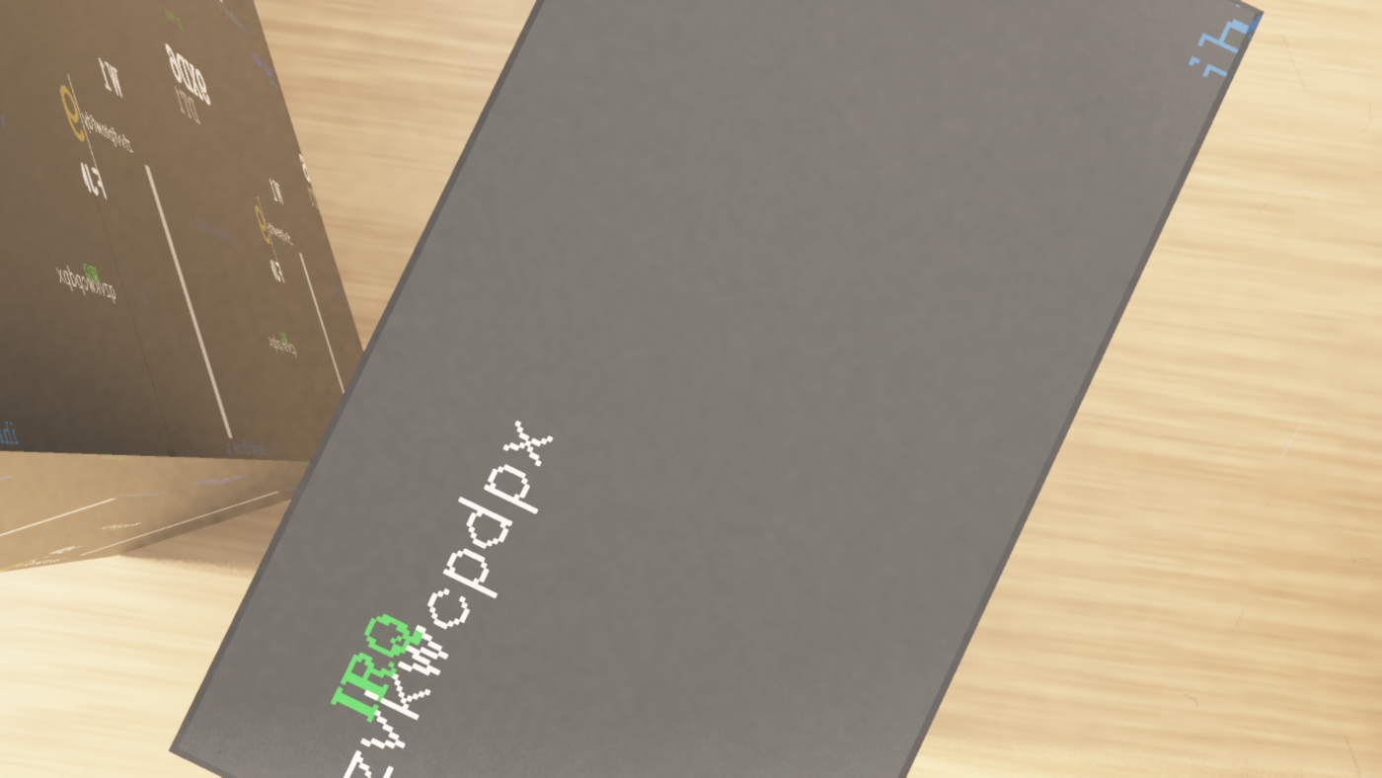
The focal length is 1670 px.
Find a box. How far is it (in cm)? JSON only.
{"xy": [717, 390], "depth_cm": 13.8}
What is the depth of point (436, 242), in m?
0.139
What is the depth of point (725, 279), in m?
0.139
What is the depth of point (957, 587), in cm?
13.7
